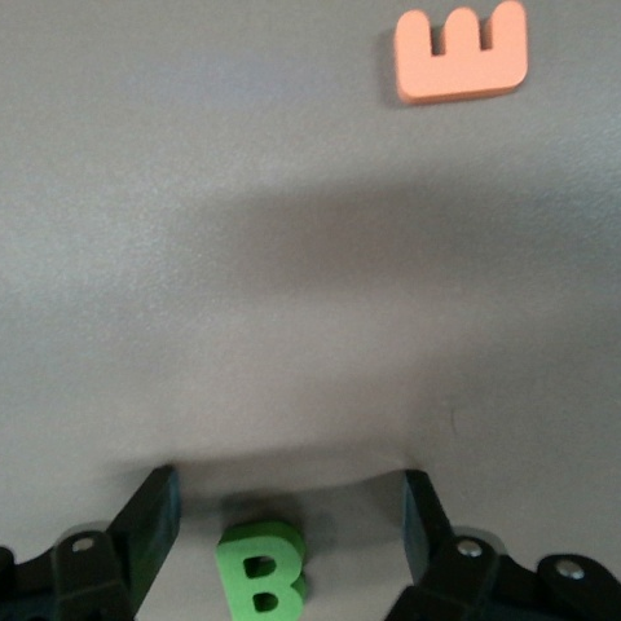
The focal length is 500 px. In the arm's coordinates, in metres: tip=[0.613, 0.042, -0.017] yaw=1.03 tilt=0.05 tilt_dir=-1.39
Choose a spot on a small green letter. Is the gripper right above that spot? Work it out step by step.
Small green letter: pixel (259, 556)
Spot straight below the gripper: (288, 505)
Gap right in the image ≈ -0.007 m
Gap up in the image ≈ -0.010 m
Image right, in the arm's axes = (cos(yaw), sin(yaw)) = (cos(1.03), sin(1.03)) = (0.515, 0.857)
Image up, in the arm's axes = (-sin(yaw), cos(yaw)) = (-0.857, 0.515)
Move = gap right * image right + gap up * image up = -0.007 * (0.515, 0.857) + (-0.010) * (-0.857, 0.515) = (0.005, -0.011) m
Target = tip + move = (0.613, 0.042) + (0.005, -0.011) = (0.618, 0.031) m
Distance to move = sqrt(0.005^2 + (-0.011)^2) = 0.012 m
Lined up (within 0.02 m)? 0.012 < 0.02, so yes
